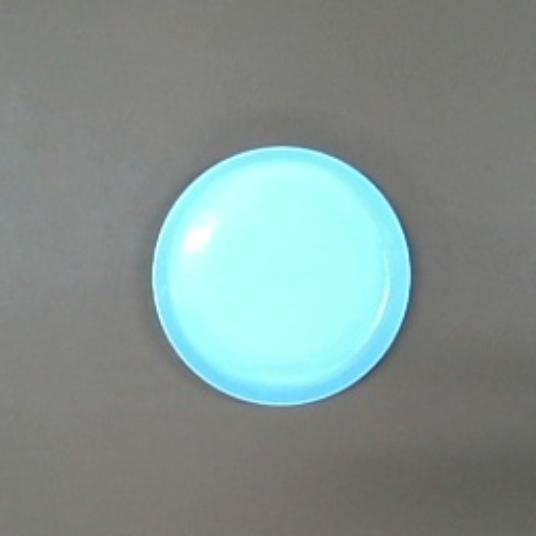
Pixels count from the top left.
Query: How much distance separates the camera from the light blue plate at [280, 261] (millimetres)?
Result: Depth: 593 mm.
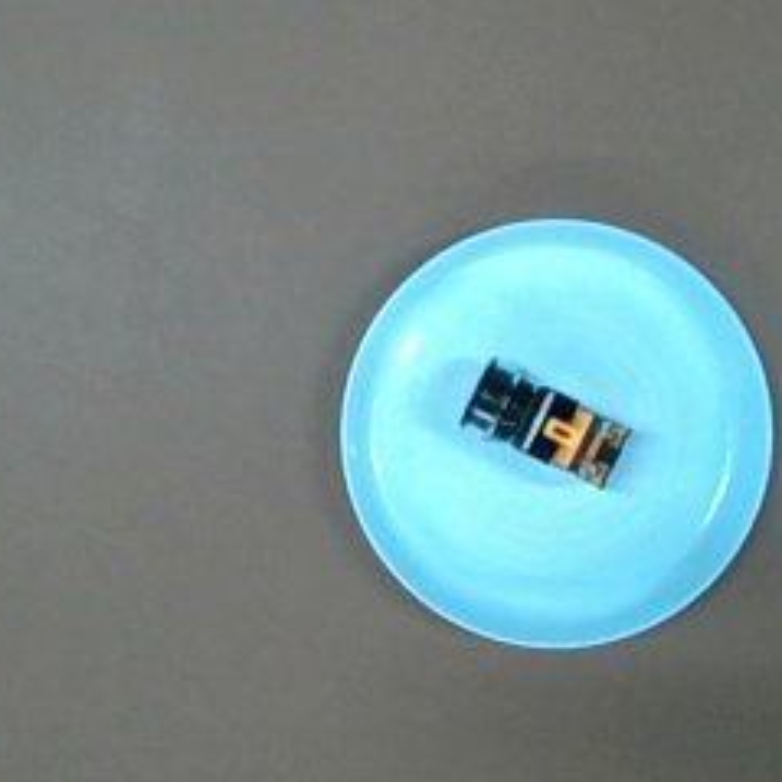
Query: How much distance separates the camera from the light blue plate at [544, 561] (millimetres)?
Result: Depth: 562 mm.
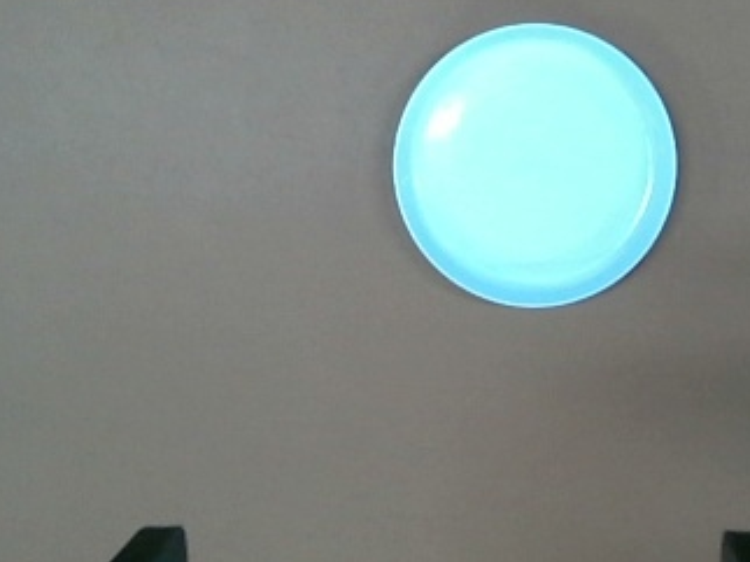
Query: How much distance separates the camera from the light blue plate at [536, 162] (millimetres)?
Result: Depth: 604 mm.
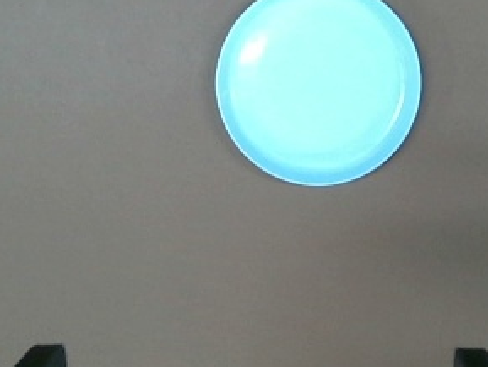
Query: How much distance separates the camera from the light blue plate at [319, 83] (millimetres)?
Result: Depth: 605 mm.
